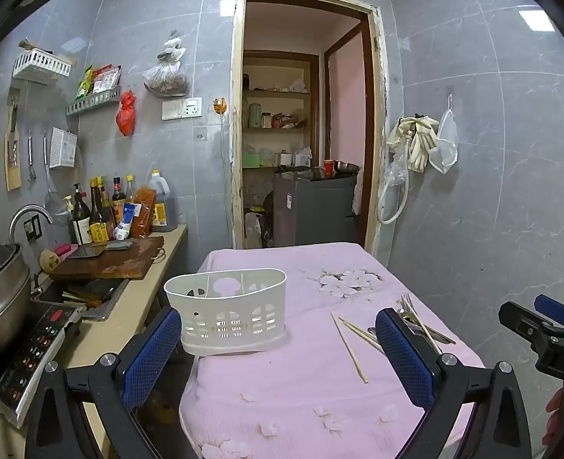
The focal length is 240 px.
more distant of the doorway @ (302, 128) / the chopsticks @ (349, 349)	doorway
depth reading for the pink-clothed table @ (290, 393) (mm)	273
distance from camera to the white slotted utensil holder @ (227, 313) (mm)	316
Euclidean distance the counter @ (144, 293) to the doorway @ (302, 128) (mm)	2178
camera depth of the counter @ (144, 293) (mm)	477
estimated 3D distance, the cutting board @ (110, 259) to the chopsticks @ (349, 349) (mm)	684
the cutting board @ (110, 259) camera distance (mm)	574
